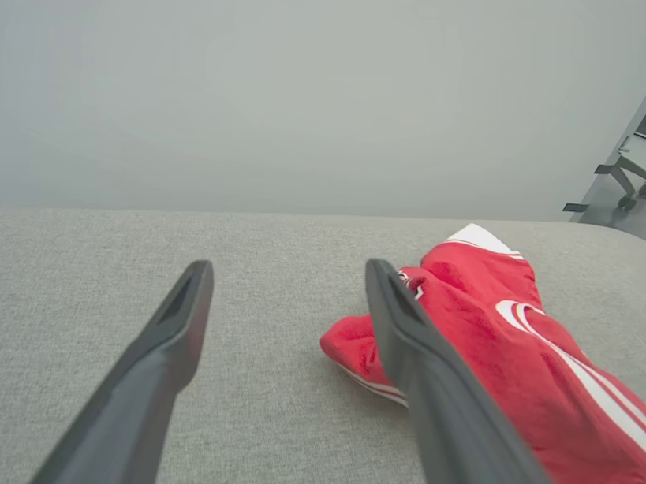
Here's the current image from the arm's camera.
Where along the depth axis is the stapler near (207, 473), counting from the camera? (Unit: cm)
Not visible
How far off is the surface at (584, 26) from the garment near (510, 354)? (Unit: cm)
68.7
